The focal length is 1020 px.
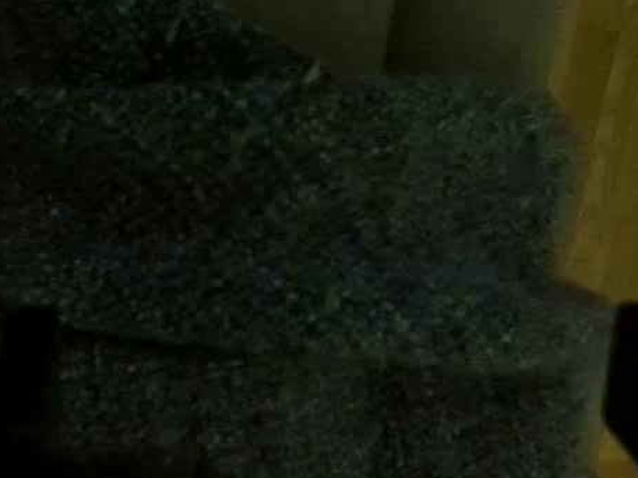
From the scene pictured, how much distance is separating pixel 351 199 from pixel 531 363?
0.07m

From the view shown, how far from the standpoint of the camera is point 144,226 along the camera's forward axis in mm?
243

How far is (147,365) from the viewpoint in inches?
9.44

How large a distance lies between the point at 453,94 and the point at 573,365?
0.297 feet

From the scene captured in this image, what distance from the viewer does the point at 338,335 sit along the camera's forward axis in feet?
0.79

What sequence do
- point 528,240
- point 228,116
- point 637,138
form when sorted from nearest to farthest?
point 228,116 → point 528,240 → point 637,138

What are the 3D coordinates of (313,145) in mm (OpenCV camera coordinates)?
(-2, -22, 244)

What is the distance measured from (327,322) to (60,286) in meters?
0.06

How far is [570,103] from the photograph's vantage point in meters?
1.12

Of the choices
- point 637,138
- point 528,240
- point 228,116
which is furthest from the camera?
point 637,138

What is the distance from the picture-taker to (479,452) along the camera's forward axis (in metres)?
0.31

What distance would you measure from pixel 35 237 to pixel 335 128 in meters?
0.08

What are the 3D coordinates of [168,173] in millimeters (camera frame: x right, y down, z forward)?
(-35, -15, 237)

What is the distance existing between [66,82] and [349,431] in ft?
0.38

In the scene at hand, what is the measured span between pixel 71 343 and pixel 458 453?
4.78 inches

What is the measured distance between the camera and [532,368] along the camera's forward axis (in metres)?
0.29

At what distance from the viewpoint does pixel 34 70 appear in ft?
0.82

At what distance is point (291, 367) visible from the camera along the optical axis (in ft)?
0.84

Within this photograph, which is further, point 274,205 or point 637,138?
point 637,138

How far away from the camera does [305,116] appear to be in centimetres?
24.0

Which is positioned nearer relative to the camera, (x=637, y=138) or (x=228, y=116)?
(x=228, y=116)

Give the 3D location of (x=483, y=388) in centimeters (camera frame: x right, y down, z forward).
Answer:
(4.6, 4.3, 31.0)
